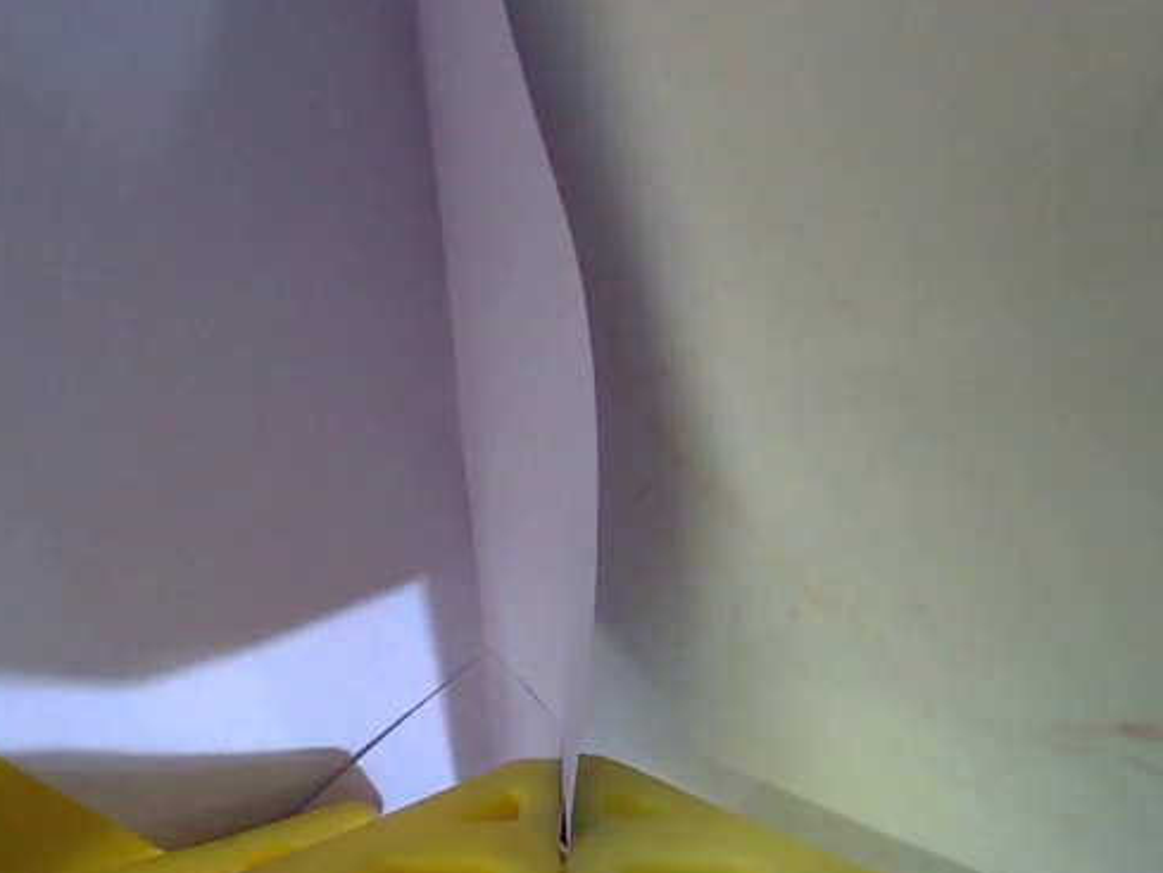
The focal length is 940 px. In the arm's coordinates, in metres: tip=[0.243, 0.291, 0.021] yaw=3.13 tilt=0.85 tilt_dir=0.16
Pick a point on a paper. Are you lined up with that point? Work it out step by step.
Paper: at (510, 374)
Where the gripper would land if lowered straight down: (642, 747)
Gap right in the image ≈ -0.015 m
Gap up in the image ≈ 0.041 m
Image right, in the arm's axes = (cos(yaw), sin(yaw)) = (cos(3.13), sin(3.13)) = (-1.000, 0.012)
Image up, in the arm's axes = (-sin(yaw), cos(yaw)) = (-0.012, -1.000)
Move = gap right × image right + gap up × image up = -0.015 × (-1.000, 0.012) + 0.041 × (-0.012, -1.000) = (0.015, -0.041) m
Goal = tip + move = (0.243, 0.291) + (0.015, -0.041) = (0.258, 0.250) m
Length of the move = √(0.015² + (-0.041)²) = 0.044 m
Lined up (within 0.02 m)? 0.044 ≥ 0.02, so no
